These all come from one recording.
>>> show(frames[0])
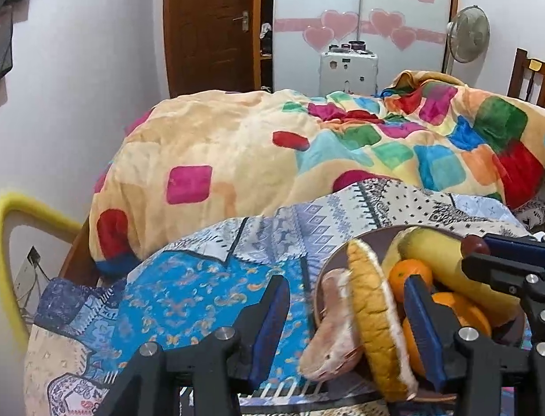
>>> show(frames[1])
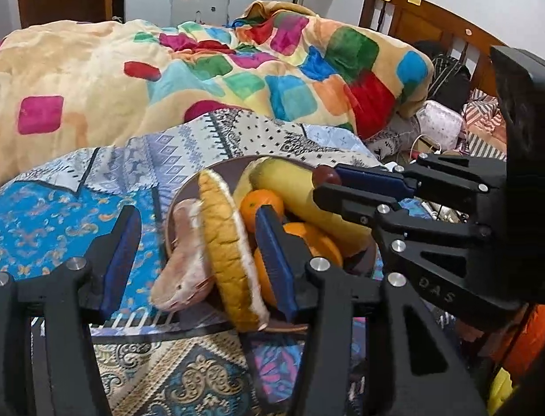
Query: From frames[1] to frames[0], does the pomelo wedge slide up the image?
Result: no
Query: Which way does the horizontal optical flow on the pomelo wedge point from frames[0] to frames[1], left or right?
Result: left
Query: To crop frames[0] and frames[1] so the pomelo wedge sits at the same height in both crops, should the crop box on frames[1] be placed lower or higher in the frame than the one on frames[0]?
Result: higher
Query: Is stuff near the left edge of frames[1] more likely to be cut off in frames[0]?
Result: no
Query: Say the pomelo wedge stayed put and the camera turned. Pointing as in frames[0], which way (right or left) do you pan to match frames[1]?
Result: right
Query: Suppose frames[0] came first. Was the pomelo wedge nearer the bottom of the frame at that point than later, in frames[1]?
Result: yes
